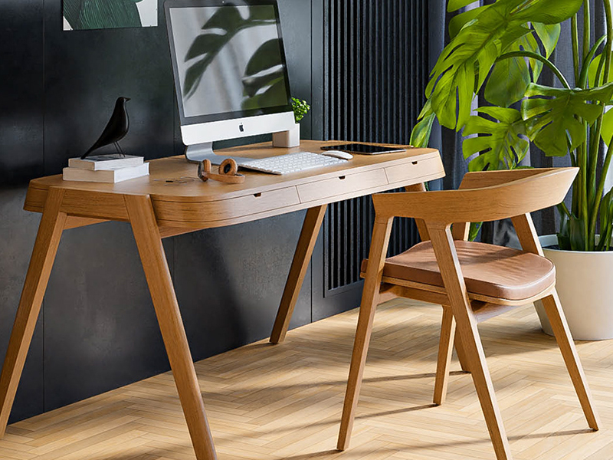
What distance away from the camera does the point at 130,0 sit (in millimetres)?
4972

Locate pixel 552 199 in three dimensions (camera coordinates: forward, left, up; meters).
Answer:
(4.05, -0.62, 0.08)

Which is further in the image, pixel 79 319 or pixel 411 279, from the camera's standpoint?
pixel 79 319

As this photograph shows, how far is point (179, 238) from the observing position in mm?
5474

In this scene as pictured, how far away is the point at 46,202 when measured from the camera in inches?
168

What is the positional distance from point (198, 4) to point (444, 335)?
49.8 inches

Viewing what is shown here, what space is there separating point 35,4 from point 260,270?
6.18 ft

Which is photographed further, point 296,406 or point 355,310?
point 355,310

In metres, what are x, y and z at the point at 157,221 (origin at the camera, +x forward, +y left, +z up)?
(4.01, 0.37, 0.02)

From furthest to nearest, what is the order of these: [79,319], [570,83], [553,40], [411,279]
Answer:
[570,83] → [553,40] → [79,319] → [411,279]

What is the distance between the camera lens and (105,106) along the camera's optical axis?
4932 mm

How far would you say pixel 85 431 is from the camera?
15.0 feet

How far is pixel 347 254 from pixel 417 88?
103 cm

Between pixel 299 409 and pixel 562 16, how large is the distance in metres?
1.54

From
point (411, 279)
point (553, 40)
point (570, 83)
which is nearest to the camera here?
point (411, 279)

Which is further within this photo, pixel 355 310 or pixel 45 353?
pixel 355 310

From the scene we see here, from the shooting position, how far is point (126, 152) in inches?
200

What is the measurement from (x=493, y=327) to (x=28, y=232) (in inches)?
94.1

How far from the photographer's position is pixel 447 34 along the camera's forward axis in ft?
25.1

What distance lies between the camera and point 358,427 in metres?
4.58

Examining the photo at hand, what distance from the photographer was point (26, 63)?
451cm

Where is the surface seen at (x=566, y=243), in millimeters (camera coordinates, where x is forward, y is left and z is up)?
(6145, -1000, -52)

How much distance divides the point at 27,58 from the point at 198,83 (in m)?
0.59
